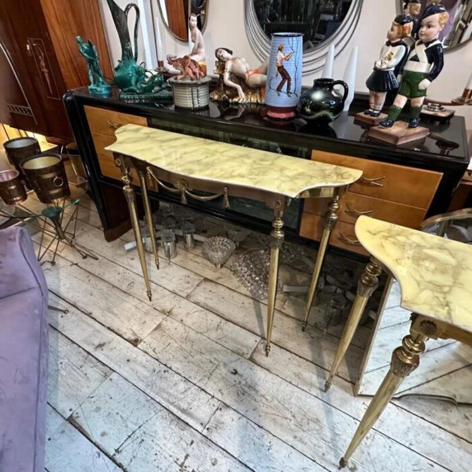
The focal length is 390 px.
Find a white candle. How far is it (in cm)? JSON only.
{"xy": [159, 41], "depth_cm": 177.1}
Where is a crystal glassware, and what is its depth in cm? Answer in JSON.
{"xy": [218, 249], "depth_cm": 193.6}
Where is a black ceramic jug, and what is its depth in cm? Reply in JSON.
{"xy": [322, 101], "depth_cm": 124.1}
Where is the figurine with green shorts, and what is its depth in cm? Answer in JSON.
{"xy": [419, 66], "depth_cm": 111.7}
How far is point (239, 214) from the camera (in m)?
1.540
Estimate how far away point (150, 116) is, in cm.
154.2
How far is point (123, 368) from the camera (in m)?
1.493
